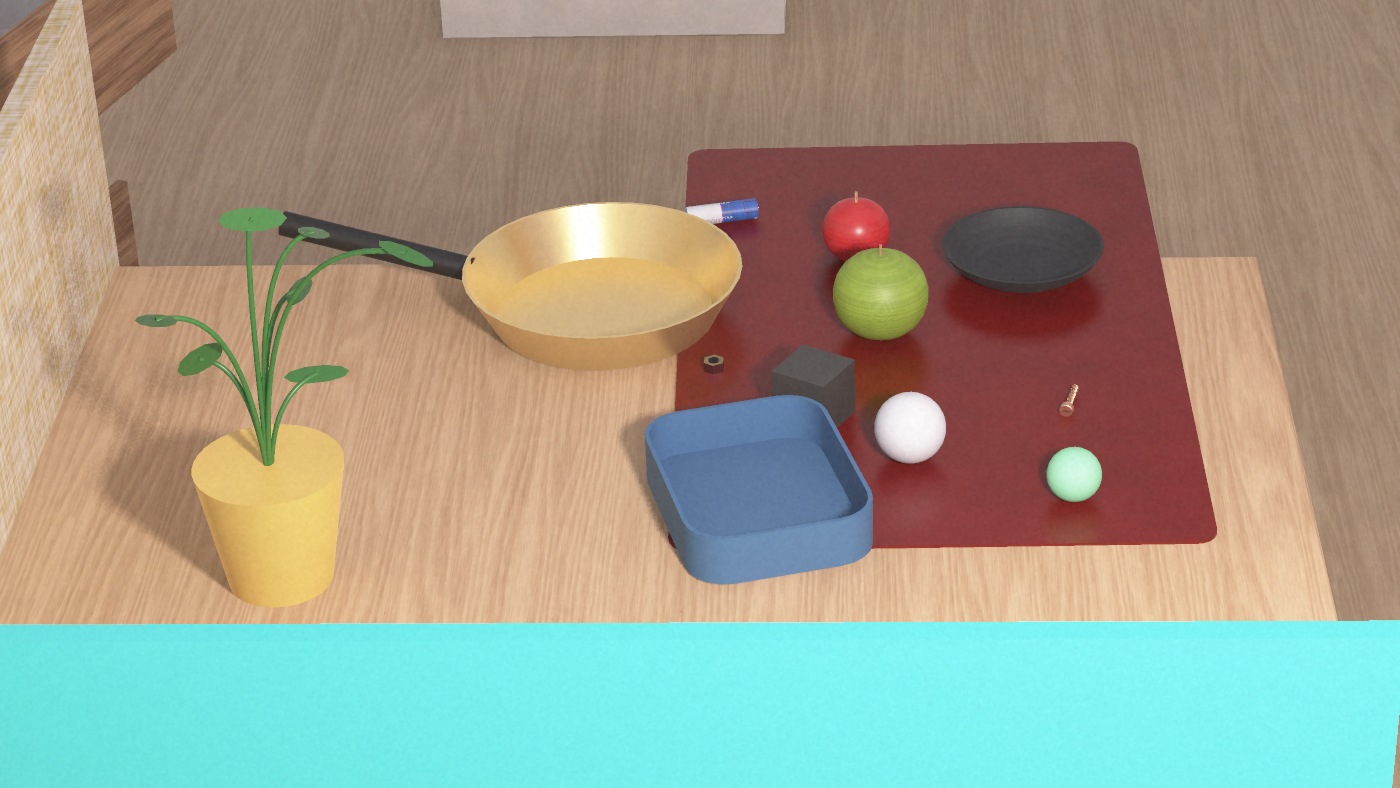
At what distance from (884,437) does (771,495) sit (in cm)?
10.1

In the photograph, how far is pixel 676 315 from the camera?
9.068 ft

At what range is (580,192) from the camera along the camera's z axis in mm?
4393

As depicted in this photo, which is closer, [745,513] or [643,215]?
[745,513]

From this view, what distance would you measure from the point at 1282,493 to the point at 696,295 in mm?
562

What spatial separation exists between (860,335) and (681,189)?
1.703 metres

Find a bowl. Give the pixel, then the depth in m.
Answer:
(1022,248), 2.846 m

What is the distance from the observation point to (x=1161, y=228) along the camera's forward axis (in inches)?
167.43

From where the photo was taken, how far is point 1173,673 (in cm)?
214.6

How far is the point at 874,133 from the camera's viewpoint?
14.819 ft

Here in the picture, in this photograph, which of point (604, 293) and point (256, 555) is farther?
point (604, 293)

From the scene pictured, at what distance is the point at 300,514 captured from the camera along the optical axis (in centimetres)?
236.8

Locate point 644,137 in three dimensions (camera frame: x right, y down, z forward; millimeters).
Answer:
(-78, -360, 4529)

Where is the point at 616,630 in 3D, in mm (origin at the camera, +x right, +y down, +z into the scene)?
(-56, 159, 2160)

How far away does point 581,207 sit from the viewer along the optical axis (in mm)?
2854

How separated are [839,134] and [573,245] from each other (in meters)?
1.709

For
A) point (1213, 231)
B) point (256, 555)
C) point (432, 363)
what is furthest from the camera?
point (1213, 231)

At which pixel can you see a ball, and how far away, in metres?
[1074,474], 2.476 metres

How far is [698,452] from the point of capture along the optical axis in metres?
2.577
